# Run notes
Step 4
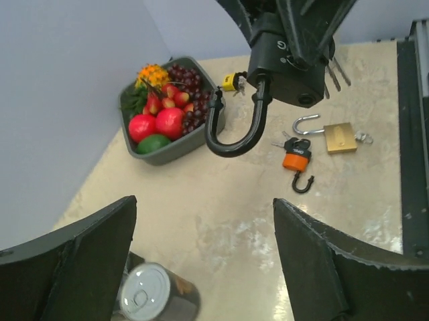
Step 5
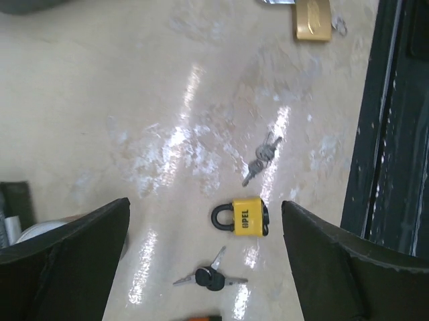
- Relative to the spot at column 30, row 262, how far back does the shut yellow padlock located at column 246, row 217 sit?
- Taking the spot at column 30, row 262 as the reference, the shut yellow padlock located at column 246, row 217 is farther away by 24.5 centimeters.
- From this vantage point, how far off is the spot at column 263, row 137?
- Along the camera's viewing axis, the spot at column 263, row 137 is 35.4 centimeters out.
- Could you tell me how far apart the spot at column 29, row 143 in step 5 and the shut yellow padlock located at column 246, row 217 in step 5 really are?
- A string stretched from the spot at column 29, row 143 in step 5 to the shut yellow padlock located at column 246, row 217 in step 5 would measure 28.8 centimeters.
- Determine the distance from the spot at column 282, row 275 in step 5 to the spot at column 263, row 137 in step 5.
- The spot at column 282, row 275 in step 5 and the spot at column 263, row 137 in step 5 are 18.2 centimeters apart.
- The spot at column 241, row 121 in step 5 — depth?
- The z-distance from the camera to the spot at column 241, row 121 in step 5 is 35.4 centimeters.
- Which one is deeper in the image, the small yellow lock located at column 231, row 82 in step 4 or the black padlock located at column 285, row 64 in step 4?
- Between the black padlock located at column 285, row 64 in step 4 and the small yellow lock located at column 231, row 82 in step 4, the more distant from the lens is the small yellow lock.
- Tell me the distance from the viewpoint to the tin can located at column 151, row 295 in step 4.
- From where the picture was taken, the tin can located at column 151, row 295 in step 4 is about 33.6 centimeters away.
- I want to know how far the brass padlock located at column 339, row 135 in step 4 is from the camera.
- As far as I can tell, the brass padlock located at column 339, row 135 in step 4 is 49.4 centimeters from the camera.
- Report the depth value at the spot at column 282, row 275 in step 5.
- The spot at column 282, row 275 in step 5 sits 33.8 centimeters from the camera.
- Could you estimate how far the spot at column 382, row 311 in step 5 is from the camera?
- The spot at column 382, row 311 in step 5 has a depth from the camera of 6.1 centimeters.
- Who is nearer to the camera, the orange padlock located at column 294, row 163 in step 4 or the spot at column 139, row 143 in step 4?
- Of the orange padlock located at column 294, row 163 in step 4 and the spot at column 139, row 143 in step 4, nearest the camera position is the orange padlock located at column 294, row 163 in step 4.
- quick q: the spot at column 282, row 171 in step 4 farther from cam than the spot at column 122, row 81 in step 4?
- No
